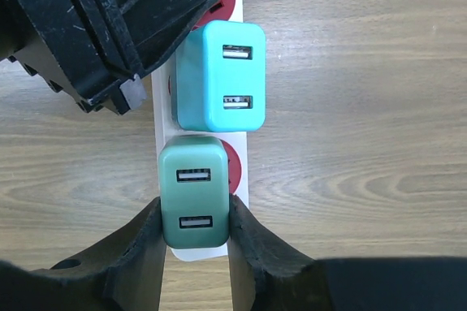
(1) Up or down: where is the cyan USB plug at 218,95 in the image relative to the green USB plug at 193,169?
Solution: up
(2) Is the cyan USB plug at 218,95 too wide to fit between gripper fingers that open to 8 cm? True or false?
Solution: false
